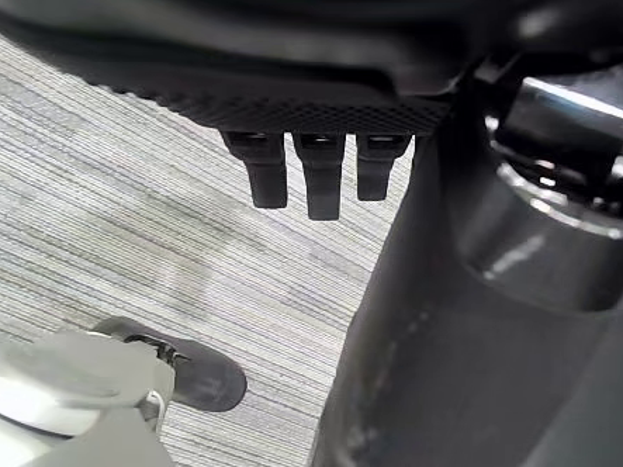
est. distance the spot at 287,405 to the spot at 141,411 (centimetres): 36
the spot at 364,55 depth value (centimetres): 5
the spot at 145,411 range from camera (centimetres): 29
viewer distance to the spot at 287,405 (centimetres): 62
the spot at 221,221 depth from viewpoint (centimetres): 60
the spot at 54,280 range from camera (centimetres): 54
